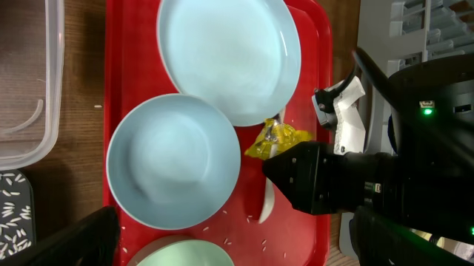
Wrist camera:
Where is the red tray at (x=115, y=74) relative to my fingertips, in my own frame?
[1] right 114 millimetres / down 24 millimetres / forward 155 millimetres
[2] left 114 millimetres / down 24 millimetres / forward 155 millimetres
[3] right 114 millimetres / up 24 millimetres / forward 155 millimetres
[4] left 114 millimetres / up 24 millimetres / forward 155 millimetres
[4]
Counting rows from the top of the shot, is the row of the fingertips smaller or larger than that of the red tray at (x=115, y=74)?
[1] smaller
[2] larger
[2]
